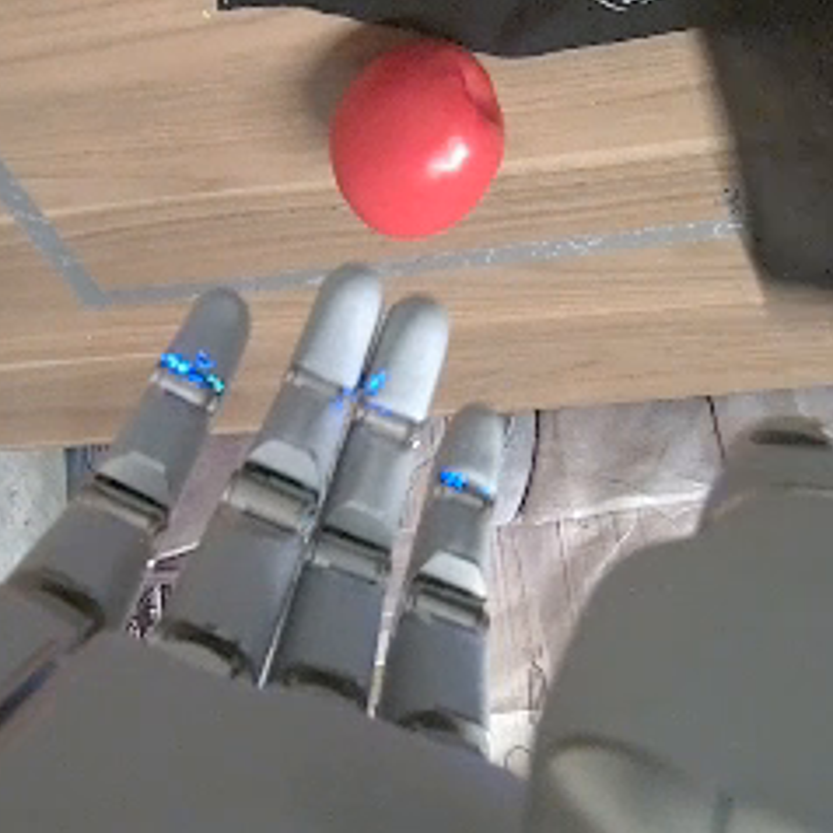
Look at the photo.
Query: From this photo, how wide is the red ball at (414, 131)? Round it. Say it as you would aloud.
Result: three inches
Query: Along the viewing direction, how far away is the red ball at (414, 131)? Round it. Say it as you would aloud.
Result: thirteen inches
